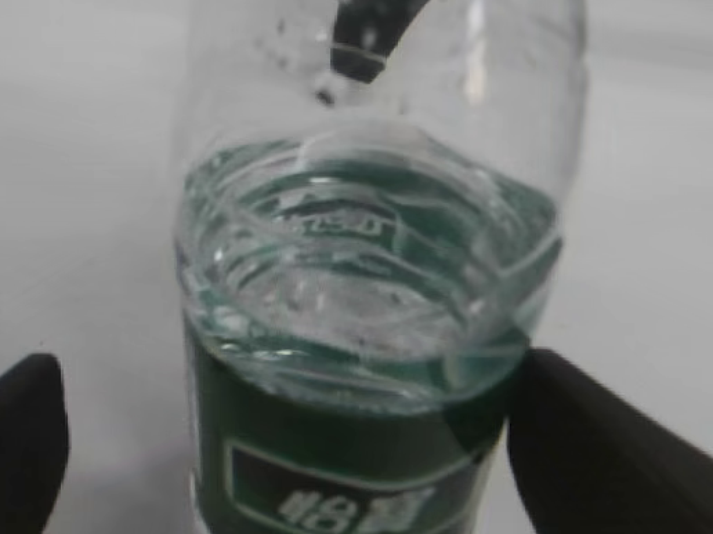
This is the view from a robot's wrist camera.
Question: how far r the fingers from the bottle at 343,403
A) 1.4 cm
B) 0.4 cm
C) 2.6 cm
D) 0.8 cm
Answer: C

